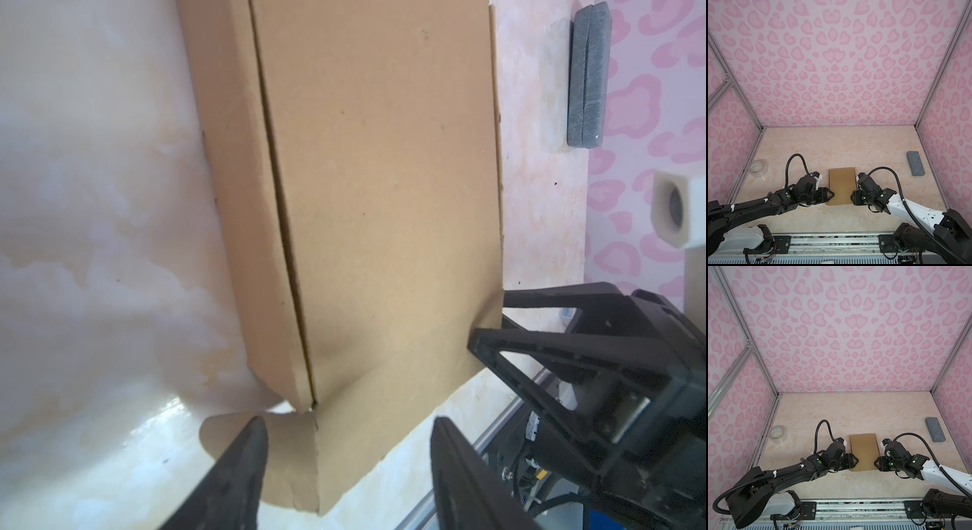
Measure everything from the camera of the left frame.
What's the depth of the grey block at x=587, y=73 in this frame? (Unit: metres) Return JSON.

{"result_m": 0.398}

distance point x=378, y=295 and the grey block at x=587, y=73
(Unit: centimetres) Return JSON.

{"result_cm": 47.7}

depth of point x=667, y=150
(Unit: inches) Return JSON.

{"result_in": 19.0}

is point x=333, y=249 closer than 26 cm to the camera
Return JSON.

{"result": true}

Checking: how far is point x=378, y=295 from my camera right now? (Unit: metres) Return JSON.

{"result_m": 0.122}

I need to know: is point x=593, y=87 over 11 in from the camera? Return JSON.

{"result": true}

